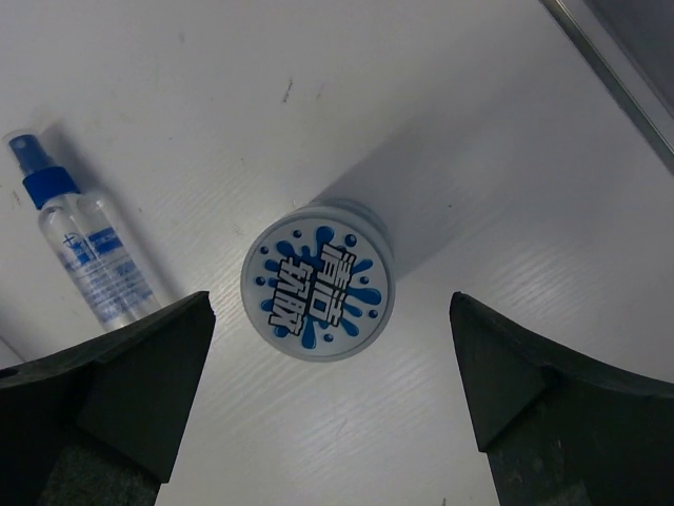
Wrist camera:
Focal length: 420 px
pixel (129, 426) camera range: 0.094m
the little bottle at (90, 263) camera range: 0.219m
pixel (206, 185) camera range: 0.232m
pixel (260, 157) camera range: 0.226m
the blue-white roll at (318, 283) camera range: 0.168m
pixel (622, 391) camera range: 0.064m
